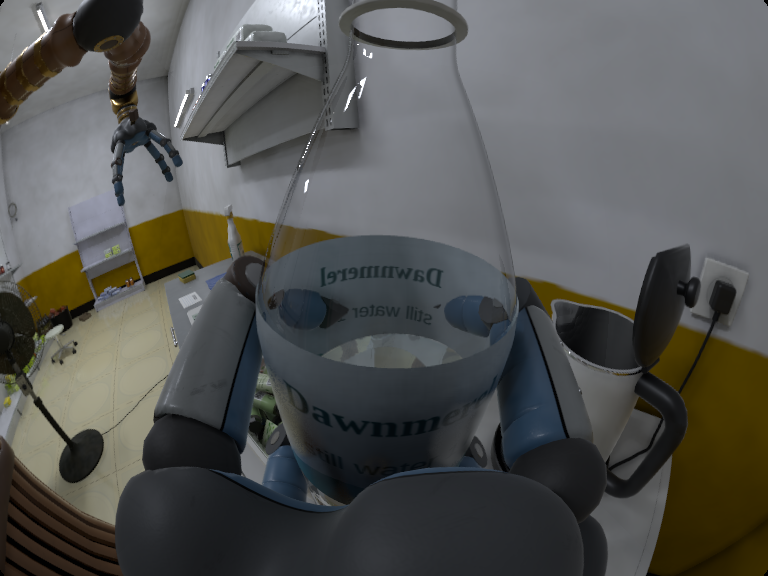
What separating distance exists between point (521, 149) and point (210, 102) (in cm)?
83.1

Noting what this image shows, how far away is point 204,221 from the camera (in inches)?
92.53

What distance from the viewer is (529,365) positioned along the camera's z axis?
6.4 cm

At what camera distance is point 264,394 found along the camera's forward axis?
14.27 inches

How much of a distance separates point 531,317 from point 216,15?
6.991 feet

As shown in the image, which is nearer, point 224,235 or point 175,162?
point 175,162

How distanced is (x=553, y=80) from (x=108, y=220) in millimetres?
5053

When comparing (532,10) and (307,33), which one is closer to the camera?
(532,10)

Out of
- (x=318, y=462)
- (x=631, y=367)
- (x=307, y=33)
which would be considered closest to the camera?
(x=318, y=462)

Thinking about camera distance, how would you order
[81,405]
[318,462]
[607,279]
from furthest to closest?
[81,405] > [607,279] > [318,462]

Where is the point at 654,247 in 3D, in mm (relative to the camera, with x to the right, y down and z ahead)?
(375, -56, 270)

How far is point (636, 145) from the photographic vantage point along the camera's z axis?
0.241 m

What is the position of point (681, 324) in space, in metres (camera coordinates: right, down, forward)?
(0.441, 0.054, 0.259)

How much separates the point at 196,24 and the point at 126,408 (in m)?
2.971

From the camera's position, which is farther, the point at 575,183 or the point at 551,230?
the point at 551,230

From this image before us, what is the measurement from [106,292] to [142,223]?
1213 millimetres

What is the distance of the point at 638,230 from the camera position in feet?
0.926

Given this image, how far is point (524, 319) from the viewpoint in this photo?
7.9cm

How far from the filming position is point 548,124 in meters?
0.322

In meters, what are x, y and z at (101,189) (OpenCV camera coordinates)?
(-4.202, -1.465, 2.601)

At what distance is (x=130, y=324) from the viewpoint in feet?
7.794

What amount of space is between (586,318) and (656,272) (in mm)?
171

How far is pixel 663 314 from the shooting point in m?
0.138
